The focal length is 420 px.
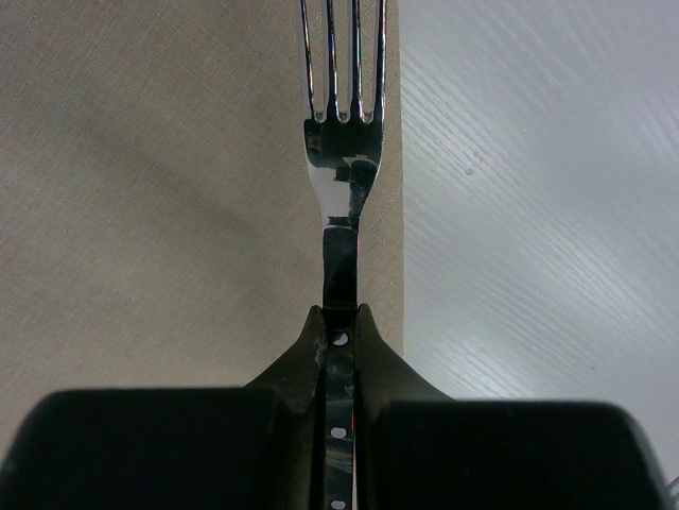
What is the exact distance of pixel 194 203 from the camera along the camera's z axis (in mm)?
164

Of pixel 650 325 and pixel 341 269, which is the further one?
pixel 650 325

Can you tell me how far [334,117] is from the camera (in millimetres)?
124

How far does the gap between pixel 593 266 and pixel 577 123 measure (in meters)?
0.079

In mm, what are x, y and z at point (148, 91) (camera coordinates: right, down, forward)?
(-70, -58, 145)

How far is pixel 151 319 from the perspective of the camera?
0.592 ft

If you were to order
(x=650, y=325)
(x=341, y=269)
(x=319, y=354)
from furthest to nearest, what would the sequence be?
(x=650, y=325) → (x=341, y=269) → (x=319, y=354)

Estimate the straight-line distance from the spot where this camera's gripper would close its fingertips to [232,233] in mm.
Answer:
58

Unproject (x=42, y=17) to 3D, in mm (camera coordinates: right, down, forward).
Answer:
(-96, -76, 131)

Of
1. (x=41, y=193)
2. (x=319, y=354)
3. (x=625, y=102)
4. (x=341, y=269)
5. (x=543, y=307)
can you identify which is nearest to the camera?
(x=319, y=354)

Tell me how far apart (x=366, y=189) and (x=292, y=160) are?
4.9 cm

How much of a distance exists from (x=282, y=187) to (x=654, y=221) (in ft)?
0.637

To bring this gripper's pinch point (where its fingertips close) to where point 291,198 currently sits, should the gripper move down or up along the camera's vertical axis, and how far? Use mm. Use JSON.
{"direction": "up", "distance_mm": 43}

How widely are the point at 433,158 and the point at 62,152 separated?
143 mm

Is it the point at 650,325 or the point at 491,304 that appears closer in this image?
the point at 491,304

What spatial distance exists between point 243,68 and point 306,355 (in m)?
0.108

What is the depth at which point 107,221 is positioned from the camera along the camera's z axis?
0.160 metres

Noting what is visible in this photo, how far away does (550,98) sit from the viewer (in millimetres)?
177

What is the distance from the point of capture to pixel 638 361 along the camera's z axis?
0.260 meters

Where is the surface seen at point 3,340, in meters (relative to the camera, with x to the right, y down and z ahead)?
(-0.142, 0.035, 0.171)

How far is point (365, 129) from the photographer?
0.412ft

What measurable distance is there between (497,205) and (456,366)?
0.303ft

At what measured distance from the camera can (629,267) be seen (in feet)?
0.741

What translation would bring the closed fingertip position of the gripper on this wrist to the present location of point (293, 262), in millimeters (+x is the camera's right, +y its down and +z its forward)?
(-21, -16, 34)

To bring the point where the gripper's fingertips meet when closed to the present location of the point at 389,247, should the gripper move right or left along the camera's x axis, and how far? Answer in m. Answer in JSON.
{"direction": "right", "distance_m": 0.022}

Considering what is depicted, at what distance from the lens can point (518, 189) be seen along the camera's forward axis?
0.192m

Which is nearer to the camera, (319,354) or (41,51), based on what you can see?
(319,354)
